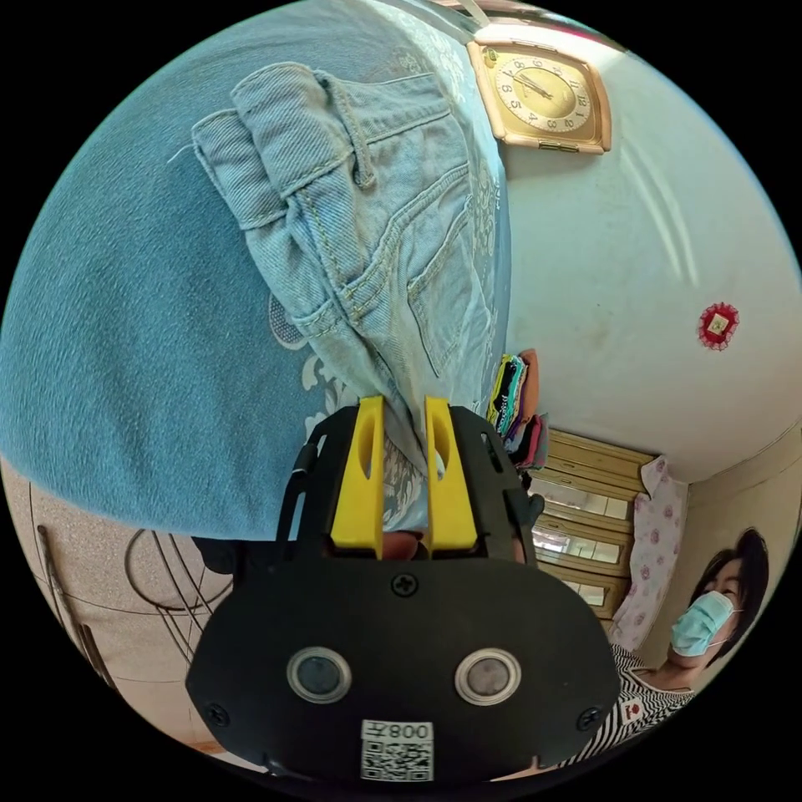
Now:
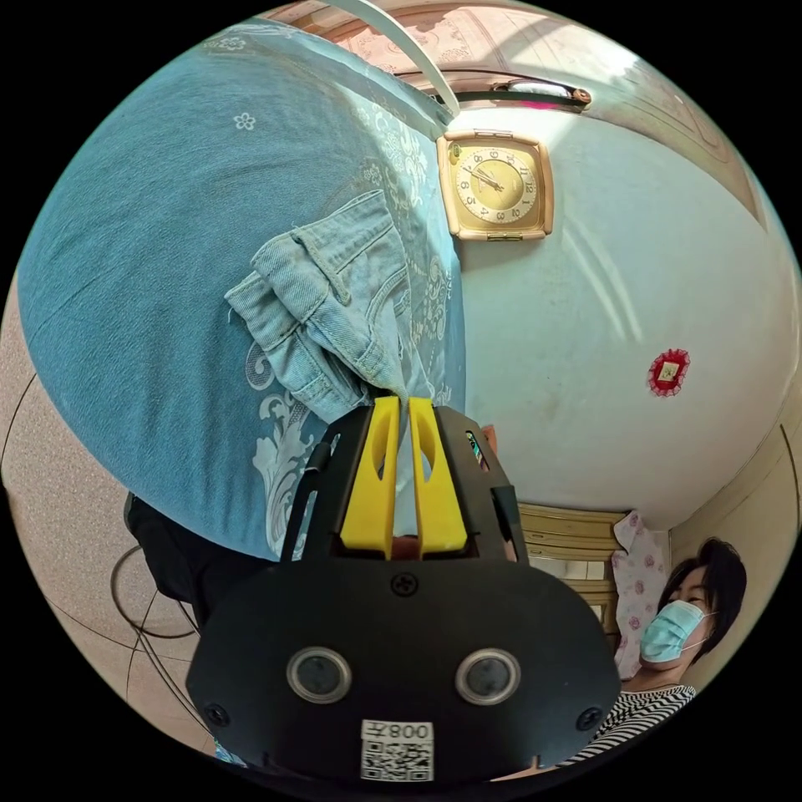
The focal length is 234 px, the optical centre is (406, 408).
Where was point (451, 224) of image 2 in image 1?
[495, 127]
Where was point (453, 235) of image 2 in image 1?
[497, 139]
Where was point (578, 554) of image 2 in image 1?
[604, 489]
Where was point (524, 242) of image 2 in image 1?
[580, 155]
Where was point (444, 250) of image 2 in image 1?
[491, 154]
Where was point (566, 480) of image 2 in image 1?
[603, 413]
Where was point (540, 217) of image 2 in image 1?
[596, 132]
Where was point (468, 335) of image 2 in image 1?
[513, 250]
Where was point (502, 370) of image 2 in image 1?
[550, 291]
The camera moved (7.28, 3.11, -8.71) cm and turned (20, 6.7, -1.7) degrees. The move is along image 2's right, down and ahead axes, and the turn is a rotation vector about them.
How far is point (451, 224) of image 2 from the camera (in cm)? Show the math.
Same point in image 1: (495, 127)
Lens distortion: too large to triangulate
Depth by eye ≈ 86.4 cm
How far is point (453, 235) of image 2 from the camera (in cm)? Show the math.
Same point in image 1: (497, 139)
Lens distortion: too large to triangulate
Depth by eye ≈ 91.0 cm
